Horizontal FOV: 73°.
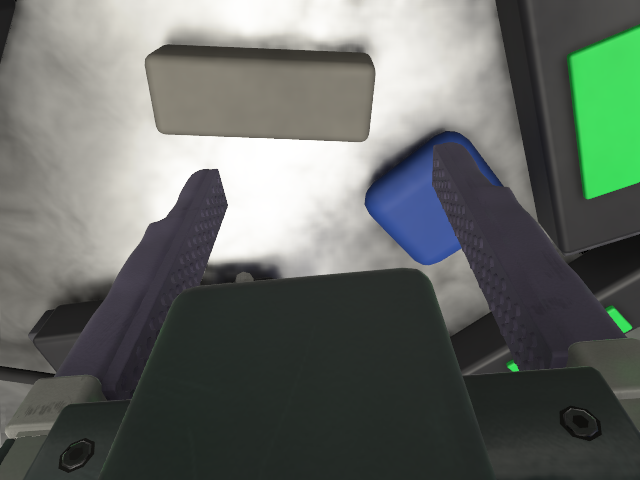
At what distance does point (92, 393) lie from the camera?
80 millimetres

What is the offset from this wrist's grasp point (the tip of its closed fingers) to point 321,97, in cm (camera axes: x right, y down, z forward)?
(-0.2, -6.3, 9.8)

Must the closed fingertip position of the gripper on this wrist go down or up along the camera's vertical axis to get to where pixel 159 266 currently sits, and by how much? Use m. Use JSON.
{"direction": "down", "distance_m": 0.032}

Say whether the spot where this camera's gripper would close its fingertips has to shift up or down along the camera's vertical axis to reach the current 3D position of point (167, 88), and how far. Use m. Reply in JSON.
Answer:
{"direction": "up", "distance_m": 0.068}

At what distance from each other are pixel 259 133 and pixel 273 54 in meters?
0.049

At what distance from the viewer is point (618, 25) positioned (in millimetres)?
231

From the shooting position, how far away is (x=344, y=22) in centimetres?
27.7

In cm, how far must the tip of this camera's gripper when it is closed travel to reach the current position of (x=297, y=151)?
16.8

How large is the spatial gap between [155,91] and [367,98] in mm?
130

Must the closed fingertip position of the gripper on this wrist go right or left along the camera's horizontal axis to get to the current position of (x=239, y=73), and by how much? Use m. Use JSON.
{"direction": "left", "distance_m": 0.051}

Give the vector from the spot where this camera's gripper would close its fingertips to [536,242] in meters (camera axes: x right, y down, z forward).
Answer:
(0.049, 0.025, -0.064)

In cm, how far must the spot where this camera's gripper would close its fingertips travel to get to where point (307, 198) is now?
18.5

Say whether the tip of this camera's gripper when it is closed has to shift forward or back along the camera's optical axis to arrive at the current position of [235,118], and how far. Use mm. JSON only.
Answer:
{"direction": "forward", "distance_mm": 106}

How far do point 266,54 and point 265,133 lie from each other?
0.047m

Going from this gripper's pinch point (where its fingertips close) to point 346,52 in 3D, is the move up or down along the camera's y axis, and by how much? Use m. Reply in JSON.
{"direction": "up", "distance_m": 0.097}

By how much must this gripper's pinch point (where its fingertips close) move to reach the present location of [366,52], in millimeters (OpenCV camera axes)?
(29, -100, 120)

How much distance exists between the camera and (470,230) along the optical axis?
12.1 centimetres

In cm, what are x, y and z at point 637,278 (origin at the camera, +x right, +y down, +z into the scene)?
(24.4, 3.0, 33.1)

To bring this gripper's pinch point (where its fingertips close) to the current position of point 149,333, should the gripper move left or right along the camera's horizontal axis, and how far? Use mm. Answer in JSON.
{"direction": "left", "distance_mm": 41}

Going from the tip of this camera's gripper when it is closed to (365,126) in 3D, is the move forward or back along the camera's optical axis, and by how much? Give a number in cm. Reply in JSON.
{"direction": "forward", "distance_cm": 10.9}
